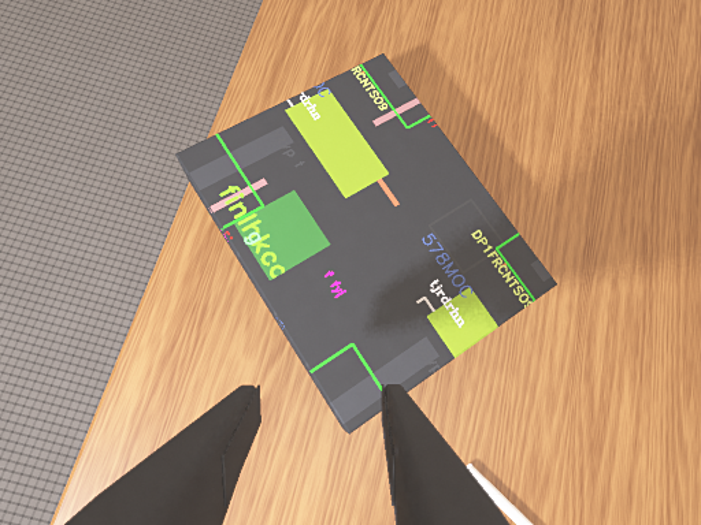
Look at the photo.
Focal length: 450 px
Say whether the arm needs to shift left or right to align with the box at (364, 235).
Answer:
right
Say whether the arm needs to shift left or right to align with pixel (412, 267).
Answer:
right
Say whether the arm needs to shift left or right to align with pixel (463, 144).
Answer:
right
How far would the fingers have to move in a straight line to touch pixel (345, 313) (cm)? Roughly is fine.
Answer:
6 cm
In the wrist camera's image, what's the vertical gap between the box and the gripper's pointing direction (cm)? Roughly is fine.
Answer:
up: 4 cm
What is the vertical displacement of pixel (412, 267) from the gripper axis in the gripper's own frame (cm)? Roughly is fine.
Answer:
up: 3 cm
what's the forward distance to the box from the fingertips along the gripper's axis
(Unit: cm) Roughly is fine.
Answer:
7 cm
